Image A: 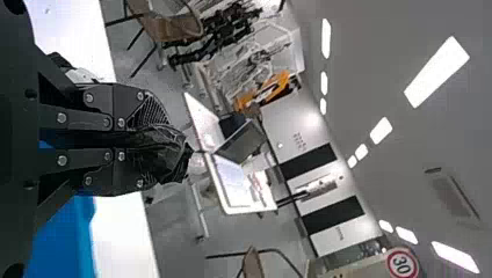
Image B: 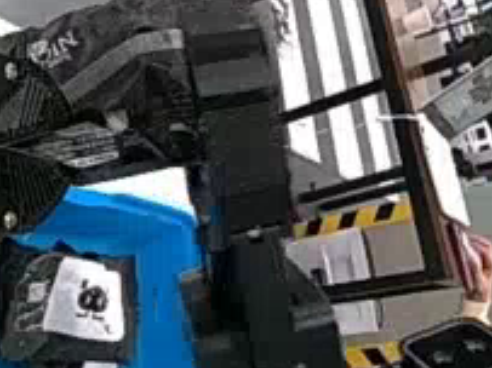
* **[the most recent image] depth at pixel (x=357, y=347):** 2.35 m
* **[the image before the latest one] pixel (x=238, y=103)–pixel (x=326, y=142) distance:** 3.70 m
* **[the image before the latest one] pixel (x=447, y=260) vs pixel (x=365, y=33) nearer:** pixel (x=365, y=33)
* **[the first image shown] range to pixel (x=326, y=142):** 8.56 m
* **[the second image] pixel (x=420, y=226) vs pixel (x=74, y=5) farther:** pixel (x=74, y=5)
